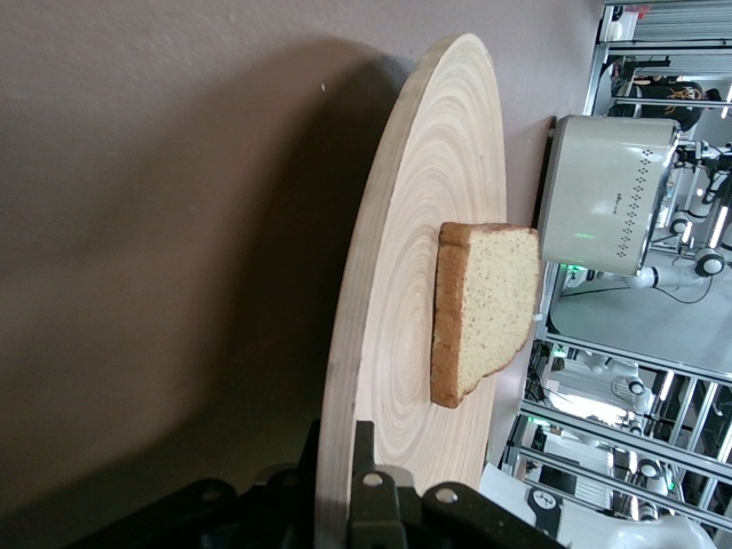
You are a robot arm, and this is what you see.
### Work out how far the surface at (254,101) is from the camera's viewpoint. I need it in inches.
Its depth is about 5.4 inches.

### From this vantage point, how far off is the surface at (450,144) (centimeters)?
Close to 22.2 centimeters.

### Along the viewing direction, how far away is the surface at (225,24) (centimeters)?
The camera is 12.2 centimeters from the surface at (225,24).

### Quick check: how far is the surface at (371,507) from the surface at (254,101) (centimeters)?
I get 12.0 centimeters.

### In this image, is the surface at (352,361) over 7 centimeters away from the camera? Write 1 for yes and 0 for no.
1

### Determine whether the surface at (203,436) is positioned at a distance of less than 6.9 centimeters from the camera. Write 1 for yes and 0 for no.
0

